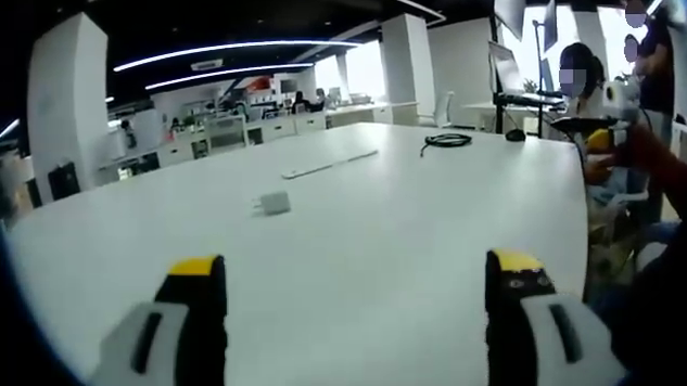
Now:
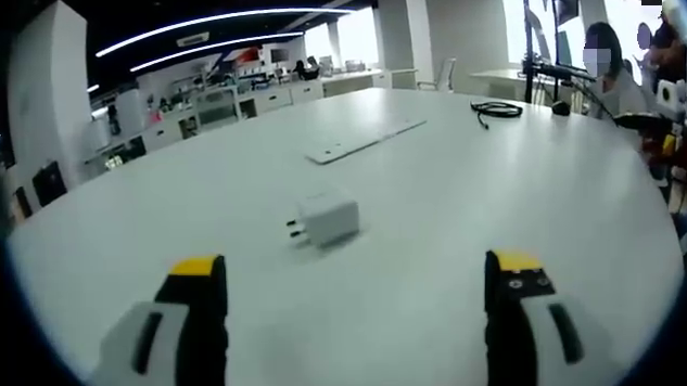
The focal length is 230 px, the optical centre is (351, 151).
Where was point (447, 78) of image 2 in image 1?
[445, 111]
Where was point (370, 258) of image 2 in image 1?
[290, 220]
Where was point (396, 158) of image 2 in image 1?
[336, 176]
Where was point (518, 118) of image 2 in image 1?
[463, 147]
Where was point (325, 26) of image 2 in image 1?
[333, 58]
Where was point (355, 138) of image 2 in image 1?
[319, 163]
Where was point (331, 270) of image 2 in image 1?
[270, 224]
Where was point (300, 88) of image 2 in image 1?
[304, 119]
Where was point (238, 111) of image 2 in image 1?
[246, 138]
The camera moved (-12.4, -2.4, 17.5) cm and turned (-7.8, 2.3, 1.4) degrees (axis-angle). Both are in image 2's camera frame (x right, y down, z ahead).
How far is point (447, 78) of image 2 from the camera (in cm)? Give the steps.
Match in image 1: (445, 111)
Lens distortion: too large to triangulate
Depth by eye: about 294.5 cm
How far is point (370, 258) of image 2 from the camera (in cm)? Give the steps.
Match in image 1: (290, 220)
Lens distortion: too large to triangulate
Depth by eye: about 17.5 cm
